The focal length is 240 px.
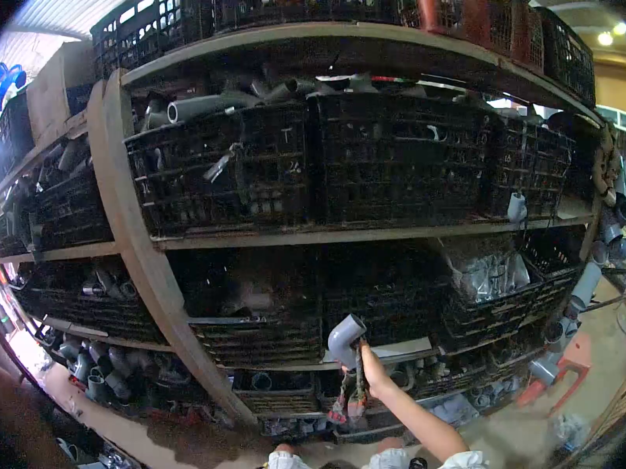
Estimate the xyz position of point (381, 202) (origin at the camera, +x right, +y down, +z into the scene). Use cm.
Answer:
(10.4, -4.9, 35.3)

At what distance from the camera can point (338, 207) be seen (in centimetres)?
35.5

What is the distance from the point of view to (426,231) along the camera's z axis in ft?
1.240

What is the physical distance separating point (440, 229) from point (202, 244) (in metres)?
0.421

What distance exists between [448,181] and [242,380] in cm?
74.3

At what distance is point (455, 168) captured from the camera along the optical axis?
329 mm

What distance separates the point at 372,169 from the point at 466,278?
38.4cm

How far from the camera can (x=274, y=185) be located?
13.26 inches

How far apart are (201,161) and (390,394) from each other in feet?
1.560

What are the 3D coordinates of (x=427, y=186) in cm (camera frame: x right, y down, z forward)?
(17.8, -7.5, 34.2)

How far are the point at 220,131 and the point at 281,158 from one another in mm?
97

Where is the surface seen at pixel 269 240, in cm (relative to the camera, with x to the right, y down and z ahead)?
(-7.1, 1.0, 39.2)

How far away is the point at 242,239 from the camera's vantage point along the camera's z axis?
0.390m

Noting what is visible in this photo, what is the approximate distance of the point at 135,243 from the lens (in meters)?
0.400

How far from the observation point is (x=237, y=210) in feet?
1.160

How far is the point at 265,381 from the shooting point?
2.053 ft

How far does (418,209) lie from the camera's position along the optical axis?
1.173 feet
